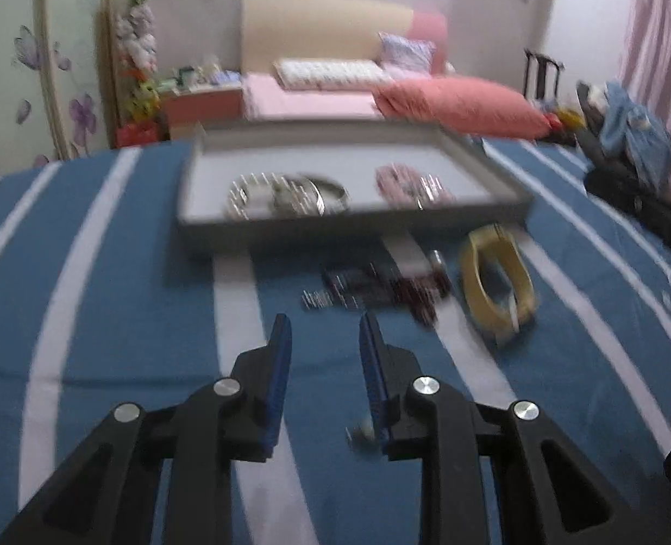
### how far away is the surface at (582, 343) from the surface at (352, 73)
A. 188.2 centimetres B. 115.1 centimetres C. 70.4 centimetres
A

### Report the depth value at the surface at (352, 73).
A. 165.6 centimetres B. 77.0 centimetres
A

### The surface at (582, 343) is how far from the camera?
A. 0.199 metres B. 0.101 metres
A

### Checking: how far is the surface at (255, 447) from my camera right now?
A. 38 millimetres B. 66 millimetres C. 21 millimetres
B

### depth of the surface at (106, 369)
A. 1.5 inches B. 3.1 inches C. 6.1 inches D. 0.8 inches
C

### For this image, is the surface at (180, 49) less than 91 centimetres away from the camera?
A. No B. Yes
A

